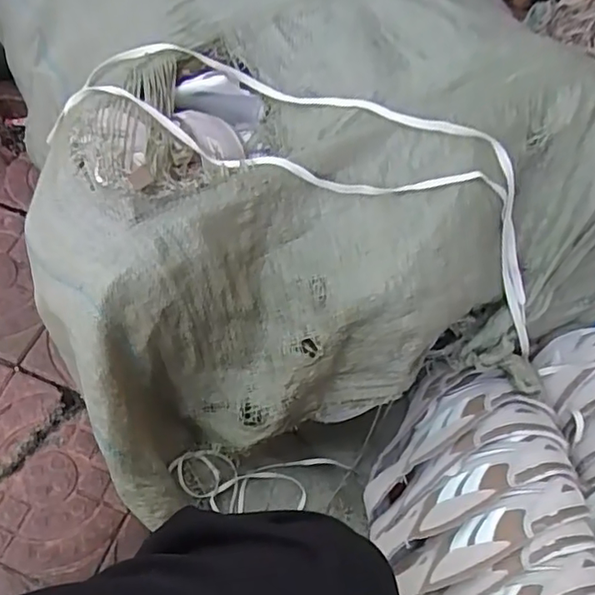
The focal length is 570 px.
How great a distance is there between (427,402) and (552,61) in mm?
359

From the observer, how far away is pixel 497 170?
60.3 cm

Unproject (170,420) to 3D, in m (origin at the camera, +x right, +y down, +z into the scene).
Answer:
(-0.159, 0.152, 0.667)

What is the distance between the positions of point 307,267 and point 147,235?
0.165 metres

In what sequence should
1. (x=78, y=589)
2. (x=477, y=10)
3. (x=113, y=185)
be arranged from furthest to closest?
1. (x=477, y=10)
2. (x=113, y=185)
3. (x=78, y=589)

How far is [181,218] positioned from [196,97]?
0.180 metres

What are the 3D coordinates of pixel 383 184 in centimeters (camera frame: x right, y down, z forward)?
(7.4, -10.1, 60.3)

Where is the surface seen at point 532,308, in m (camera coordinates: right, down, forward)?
(0.234, 0.021, 0.655)

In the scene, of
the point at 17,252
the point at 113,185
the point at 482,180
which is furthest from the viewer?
the point at 17,252

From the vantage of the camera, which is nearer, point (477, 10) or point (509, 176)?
point (509, 176)

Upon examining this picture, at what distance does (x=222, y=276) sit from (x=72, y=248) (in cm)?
15.3

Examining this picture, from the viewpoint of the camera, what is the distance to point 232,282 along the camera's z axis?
59.4 centimetres

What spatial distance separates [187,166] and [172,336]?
17.1 cm

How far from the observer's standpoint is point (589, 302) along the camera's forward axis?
754mm

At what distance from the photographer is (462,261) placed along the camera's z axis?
23.19 inches

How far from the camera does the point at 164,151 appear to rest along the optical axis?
0.583m

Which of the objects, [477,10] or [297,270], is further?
[477,10]

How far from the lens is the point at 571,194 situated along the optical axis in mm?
649

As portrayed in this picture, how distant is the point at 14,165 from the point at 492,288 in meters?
0.868

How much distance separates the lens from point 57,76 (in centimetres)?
73.0

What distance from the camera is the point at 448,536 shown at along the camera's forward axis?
0.597 meters

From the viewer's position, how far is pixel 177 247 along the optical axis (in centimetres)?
56.3

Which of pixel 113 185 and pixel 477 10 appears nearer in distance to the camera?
pixel 113 185
